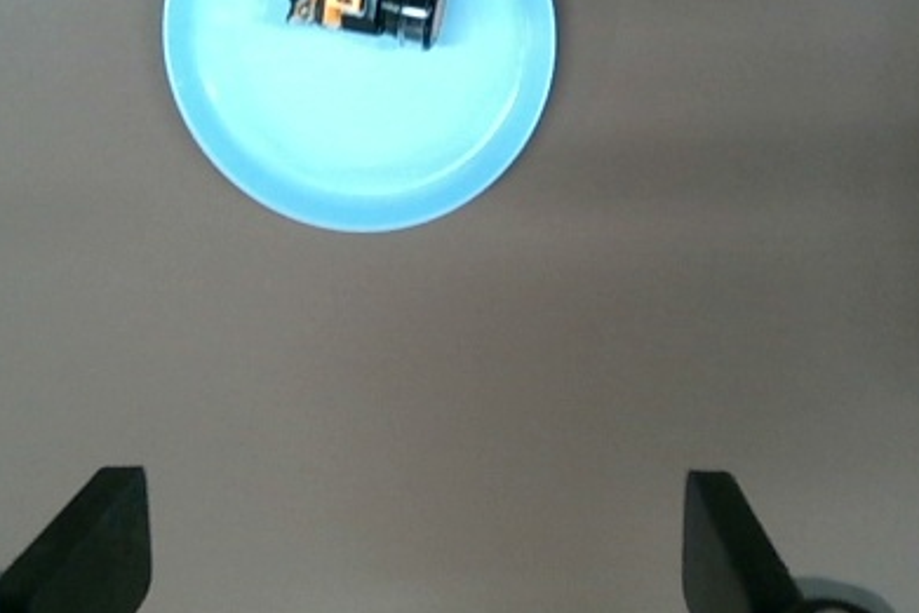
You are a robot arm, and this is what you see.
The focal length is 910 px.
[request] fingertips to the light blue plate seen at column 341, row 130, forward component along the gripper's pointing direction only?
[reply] 29.9 cm.
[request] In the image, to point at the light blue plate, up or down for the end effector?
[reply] Up.
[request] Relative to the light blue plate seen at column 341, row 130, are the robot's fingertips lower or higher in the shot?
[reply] Lower.
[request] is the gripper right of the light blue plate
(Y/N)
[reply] Y.
